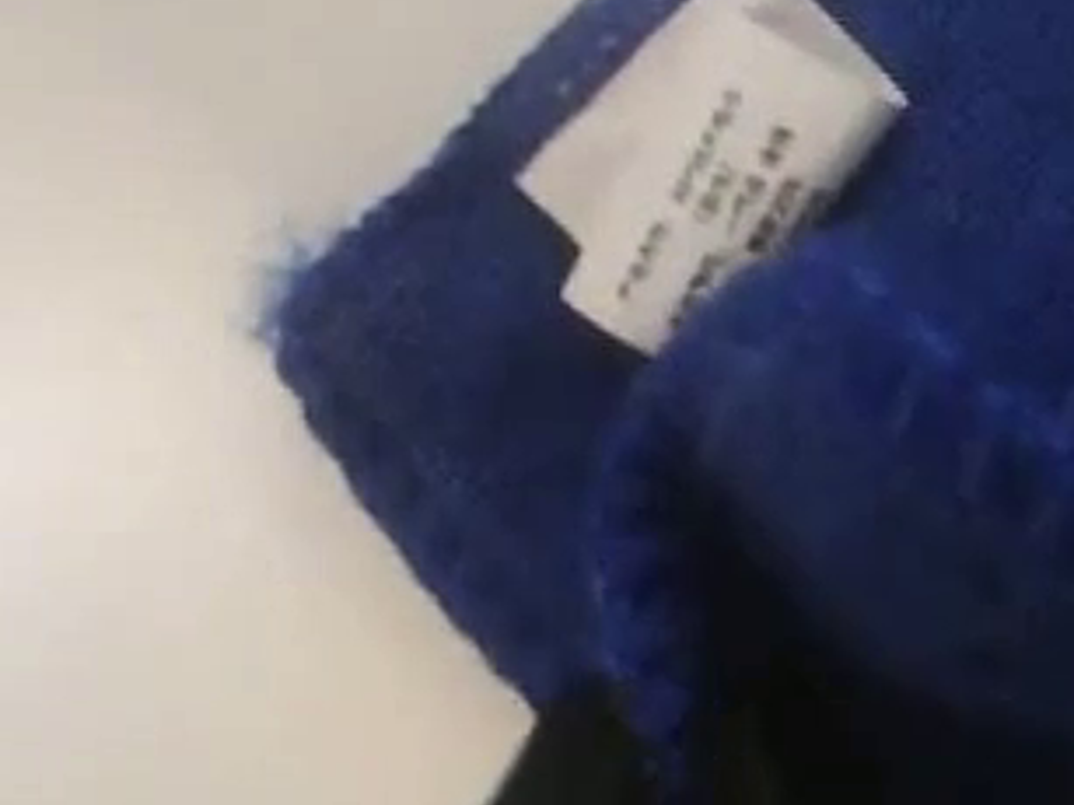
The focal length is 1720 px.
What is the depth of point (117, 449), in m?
0.157
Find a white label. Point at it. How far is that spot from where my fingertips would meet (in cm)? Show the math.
Where the fingertips would meet: at (675, 800), depth ≈ 12.0 cm
White label: at (715, 159), depth ≈ 13.0 cm
Forward = object depth - fingertip depth = 13.0 - 12.0 = 1.0 cm
Right of the fingertips ≈ 0.3 cm
Down from the fingertips ≈ -4.6 cm
Total distance = sqrt(forward^2 + right^2 + down^2) = sqrt(1.0^2 + 0.3^2 + (-4.6)^2) = 4.7 cm
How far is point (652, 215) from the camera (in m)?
0.132
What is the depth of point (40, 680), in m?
0.161
